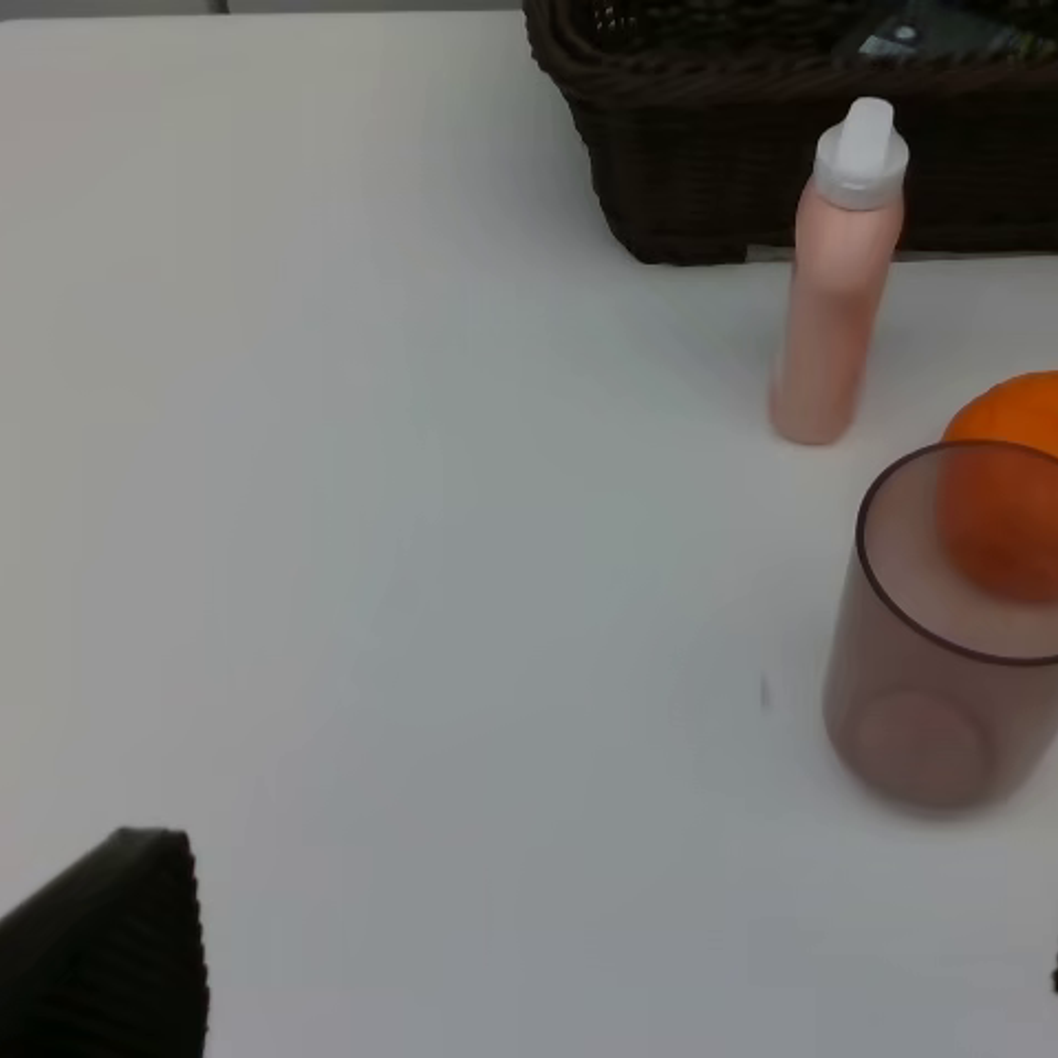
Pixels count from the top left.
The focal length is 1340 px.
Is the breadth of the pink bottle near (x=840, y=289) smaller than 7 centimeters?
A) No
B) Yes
B
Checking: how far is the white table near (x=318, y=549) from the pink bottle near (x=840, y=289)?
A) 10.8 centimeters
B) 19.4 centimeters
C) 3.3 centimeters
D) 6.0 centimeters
B
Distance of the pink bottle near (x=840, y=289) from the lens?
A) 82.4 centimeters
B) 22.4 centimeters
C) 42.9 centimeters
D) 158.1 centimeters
C
